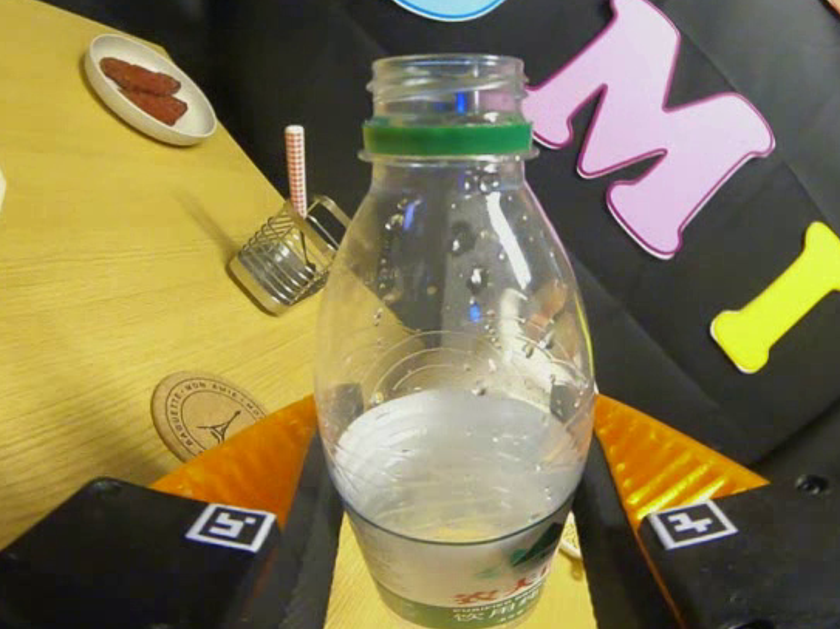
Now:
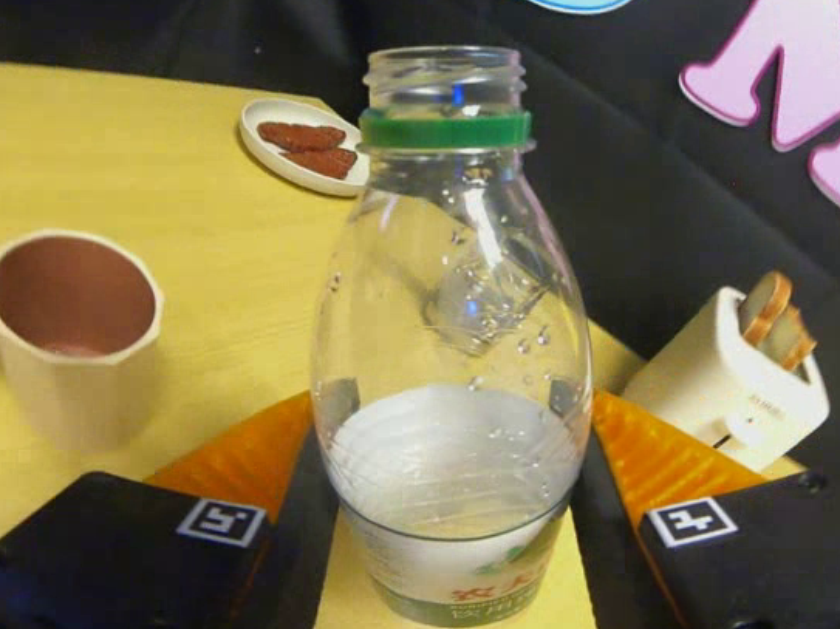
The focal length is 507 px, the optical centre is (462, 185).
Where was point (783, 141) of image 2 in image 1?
[588, 169]
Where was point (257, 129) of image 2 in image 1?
[100, 62]
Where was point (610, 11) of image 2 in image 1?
[458, 22]
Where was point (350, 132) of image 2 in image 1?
[185, 83]
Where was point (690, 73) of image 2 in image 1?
hidden
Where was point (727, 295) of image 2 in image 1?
hidden
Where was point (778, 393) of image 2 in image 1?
hidden
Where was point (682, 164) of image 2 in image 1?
hidden
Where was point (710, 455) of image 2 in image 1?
on the gripper
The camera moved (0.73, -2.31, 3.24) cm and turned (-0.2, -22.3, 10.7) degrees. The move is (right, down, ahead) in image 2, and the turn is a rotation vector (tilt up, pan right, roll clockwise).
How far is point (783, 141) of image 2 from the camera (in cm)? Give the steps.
Match in image 1: (588, 169)
Lens distortion: too large to triangulate
Depth ≈ 54.3 cm
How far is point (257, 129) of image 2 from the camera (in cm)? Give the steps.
Match in image 1: (100, 62)
Lens distortion: too large to triangulate
Depth ≈ 58.4 cm
